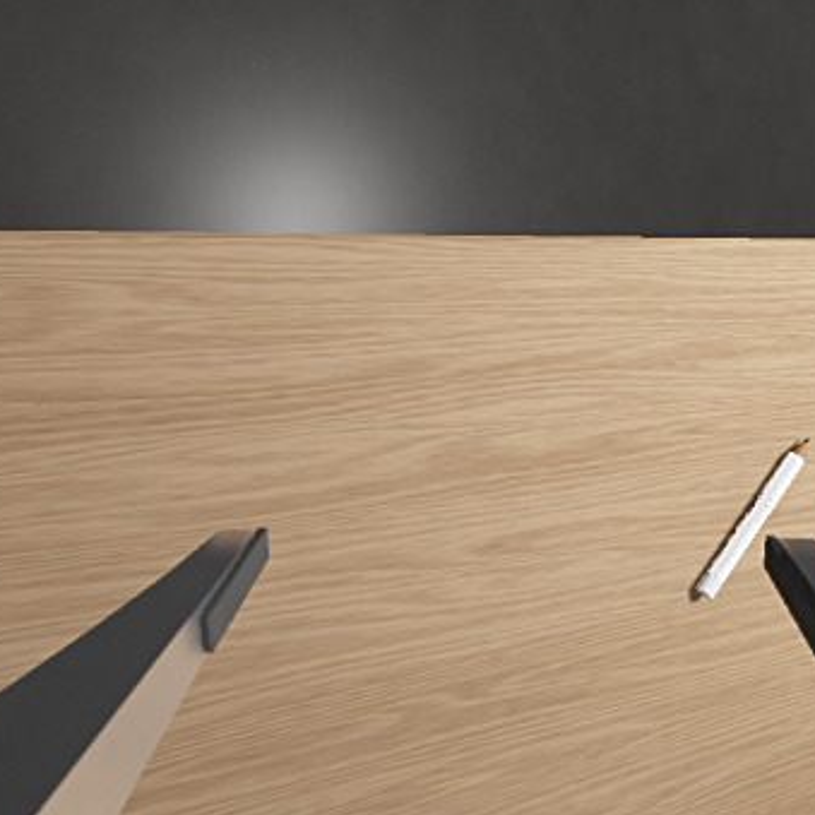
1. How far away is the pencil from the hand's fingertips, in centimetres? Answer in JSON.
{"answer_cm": 34.4}
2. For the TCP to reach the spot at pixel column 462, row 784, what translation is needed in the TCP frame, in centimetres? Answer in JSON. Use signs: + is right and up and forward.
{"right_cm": -2.4, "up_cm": -21.9, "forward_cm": 21.2}
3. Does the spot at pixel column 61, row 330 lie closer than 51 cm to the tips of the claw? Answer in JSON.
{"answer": true}
